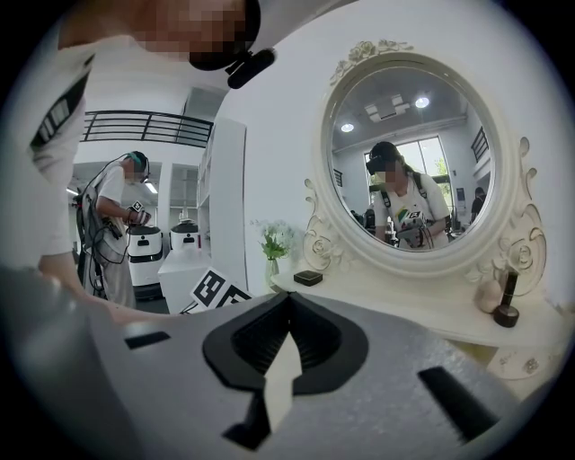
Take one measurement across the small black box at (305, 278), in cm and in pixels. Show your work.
Real span ≈ 8.0 cm
Edges: (294, 278), (322, 278)
Span in the image = 322 - 294 = 28 px
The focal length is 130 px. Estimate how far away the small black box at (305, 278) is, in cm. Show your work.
Depth = focal length · real span / span in the image = 130 · 8.0 / 28 = 37.1 cm
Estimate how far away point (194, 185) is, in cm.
246.0
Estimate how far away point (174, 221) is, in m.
2.211
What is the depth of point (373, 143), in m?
0.302
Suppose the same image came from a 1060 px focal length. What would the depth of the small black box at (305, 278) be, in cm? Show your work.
Depth = focal length · real span / span in the image = 1060 · 8.0 / 28 = 302.9 cm
